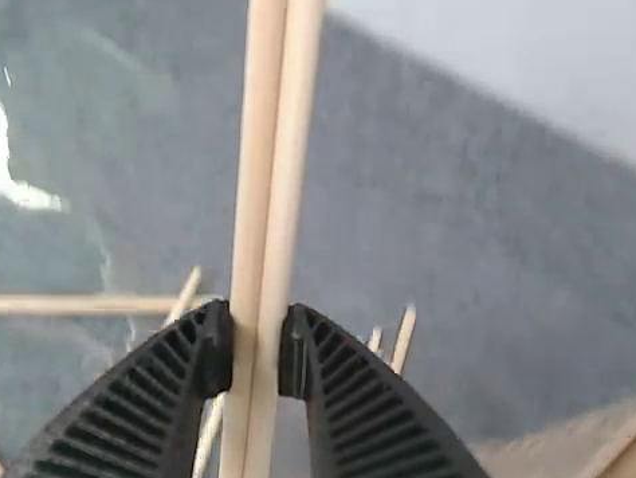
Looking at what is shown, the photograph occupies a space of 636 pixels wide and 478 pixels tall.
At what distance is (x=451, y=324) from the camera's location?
0.335 metres

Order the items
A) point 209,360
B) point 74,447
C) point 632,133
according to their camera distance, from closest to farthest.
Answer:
point 74,447, point 209,360, point 632,133

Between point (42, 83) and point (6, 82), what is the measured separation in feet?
0.070

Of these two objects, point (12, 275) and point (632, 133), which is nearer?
point (12, 275)

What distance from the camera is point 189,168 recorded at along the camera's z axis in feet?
1.164

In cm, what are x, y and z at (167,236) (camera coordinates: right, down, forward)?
(-8.4, -0.1, 33.4)

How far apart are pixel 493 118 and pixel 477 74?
0.031 meters

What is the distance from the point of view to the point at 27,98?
36.1cm

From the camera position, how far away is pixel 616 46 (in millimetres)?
330

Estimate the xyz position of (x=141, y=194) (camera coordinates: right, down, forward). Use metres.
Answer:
(-0.101, -0.026, 0.343)

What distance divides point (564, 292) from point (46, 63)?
1.120 ft

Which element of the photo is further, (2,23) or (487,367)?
(2,23)

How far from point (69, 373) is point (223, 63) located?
0.700 feet

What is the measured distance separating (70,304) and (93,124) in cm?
11.3

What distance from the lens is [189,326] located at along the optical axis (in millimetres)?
118

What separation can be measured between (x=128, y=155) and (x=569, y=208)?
269mm

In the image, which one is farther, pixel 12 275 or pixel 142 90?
pixel 142 90

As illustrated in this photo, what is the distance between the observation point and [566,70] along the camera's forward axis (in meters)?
0.356

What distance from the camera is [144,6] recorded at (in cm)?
40.5

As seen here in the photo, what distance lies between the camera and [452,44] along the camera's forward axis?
1.252 feet

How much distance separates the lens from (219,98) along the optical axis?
14.94 inches

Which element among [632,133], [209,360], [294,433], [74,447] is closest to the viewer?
[74,447]

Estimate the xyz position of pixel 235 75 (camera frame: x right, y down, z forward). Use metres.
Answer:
(-0.054, -0.106, 0.390)
